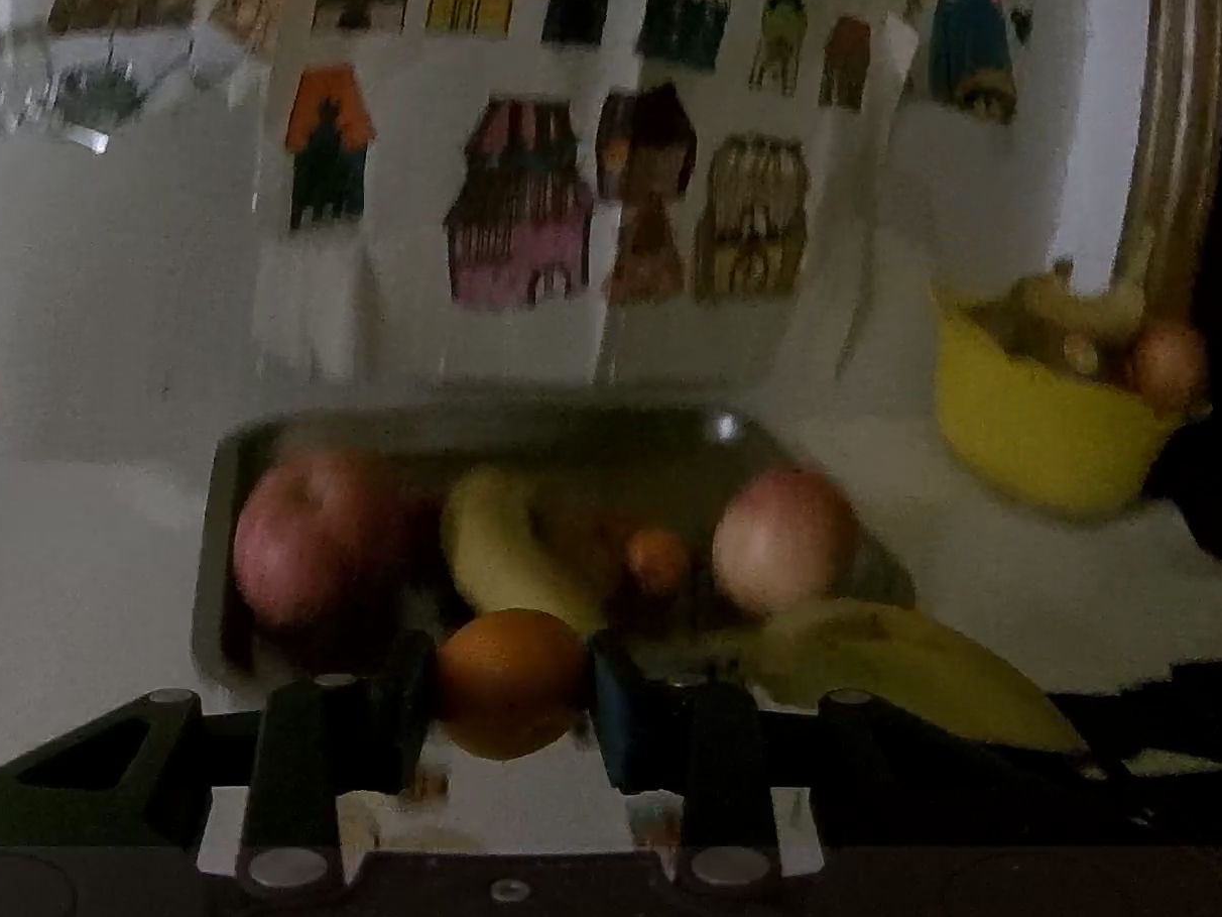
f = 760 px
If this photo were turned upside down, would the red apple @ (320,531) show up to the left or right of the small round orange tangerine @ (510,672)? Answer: Right
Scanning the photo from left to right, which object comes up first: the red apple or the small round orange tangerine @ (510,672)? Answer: The red apple
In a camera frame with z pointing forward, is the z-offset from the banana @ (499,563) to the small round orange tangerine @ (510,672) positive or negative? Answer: Negative
